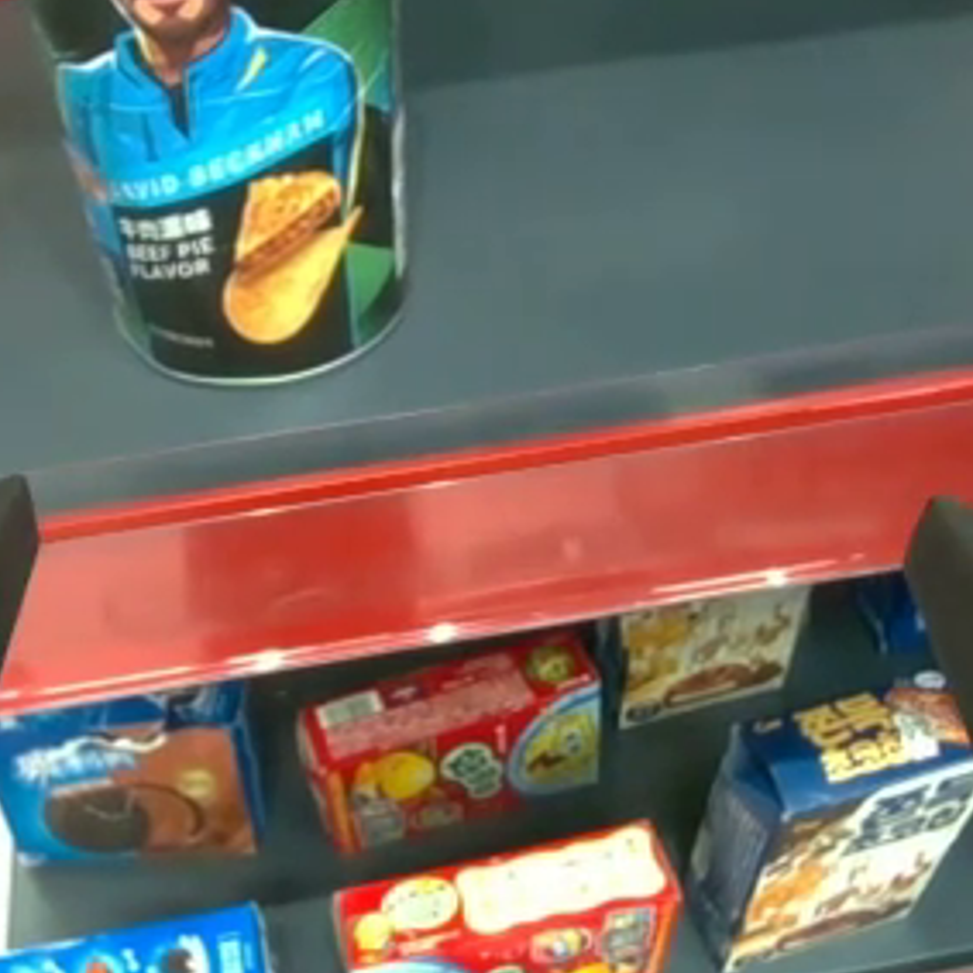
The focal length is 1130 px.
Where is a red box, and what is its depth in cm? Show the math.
Pixel: (431, 751)
Opposite edges: (312, 783), (600, 702)
Size in the image = sqrt((600 - 312)^2 + (783 - 702)^2) = 299 px
True size: about 14.3 cm
Depth = focal length * true size / size in the image = 1130 * 14.3 / 299 = 54.0 cm
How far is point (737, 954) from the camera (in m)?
0.510
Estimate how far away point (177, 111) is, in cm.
18.5
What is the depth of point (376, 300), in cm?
22.7
